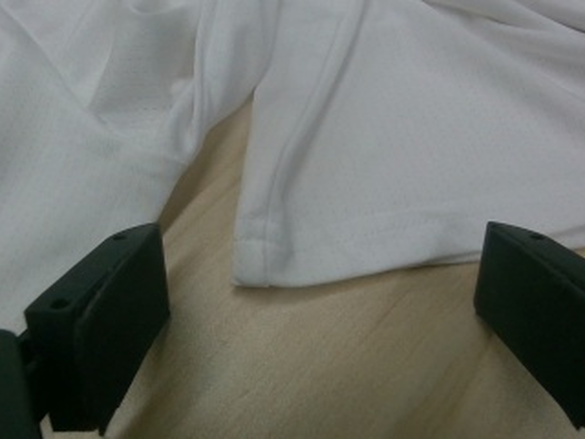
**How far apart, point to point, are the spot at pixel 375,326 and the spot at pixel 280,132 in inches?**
2.5 inches

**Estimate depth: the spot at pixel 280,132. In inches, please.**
4.9 inches

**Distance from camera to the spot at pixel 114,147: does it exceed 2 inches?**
yes

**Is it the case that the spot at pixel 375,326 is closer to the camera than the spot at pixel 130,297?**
no

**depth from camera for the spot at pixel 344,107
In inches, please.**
5.3 inches

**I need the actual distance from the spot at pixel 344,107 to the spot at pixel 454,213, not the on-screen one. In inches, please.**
2.0 inches

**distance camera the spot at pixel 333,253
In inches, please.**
4.3 inches

